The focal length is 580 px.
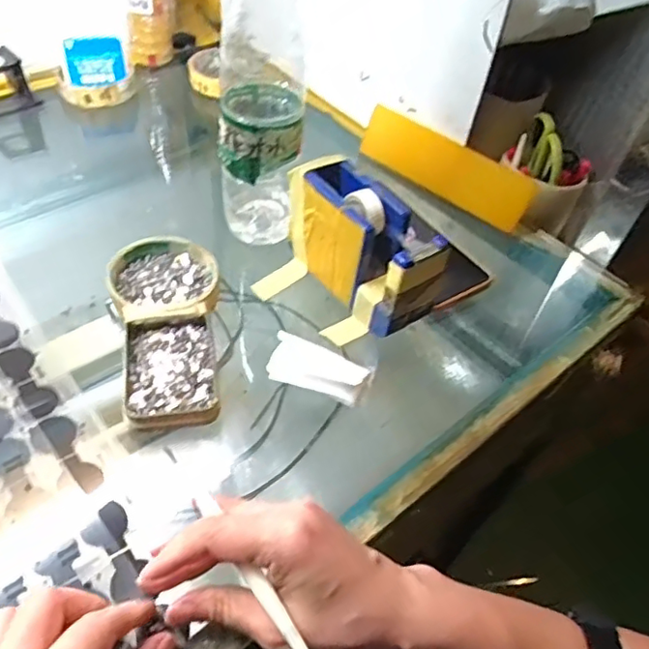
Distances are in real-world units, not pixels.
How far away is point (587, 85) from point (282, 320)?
1.310 feet

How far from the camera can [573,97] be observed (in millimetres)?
618

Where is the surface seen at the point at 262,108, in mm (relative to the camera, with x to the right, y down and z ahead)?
(-51, -174, 488)

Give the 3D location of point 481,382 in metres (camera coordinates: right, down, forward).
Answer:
(0.181, 0.069, 0.666)

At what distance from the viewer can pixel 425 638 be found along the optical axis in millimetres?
271

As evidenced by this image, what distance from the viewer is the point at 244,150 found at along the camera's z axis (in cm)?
44.5

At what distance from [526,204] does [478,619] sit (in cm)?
39.7

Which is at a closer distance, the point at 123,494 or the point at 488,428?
the point at 123,494

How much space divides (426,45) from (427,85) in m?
0.034

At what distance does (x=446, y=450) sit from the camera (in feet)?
1.268

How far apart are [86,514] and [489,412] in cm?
27.8

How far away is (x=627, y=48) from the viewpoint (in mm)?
551

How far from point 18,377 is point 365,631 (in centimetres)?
28.2

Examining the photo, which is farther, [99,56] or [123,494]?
[99,56]

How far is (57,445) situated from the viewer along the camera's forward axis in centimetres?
35.3

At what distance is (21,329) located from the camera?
0.421 m

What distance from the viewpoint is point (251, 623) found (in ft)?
0.893

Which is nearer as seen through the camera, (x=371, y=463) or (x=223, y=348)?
(x=223, y=348)

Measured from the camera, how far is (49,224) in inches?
32.26

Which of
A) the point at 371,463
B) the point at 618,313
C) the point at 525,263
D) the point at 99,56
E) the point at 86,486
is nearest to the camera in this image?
the point at 86,486

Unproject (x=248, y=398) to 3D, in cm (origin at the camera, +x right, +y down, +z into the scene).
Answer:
(-7.9, 7.9, 59.6)

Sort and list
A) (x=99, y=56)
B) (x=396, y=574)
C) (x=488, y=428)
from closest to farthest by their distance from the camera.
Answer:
(x=396, y=574), (x=488, y=428), (x=99, y=56)

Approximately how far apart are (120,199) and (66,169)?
83 mm
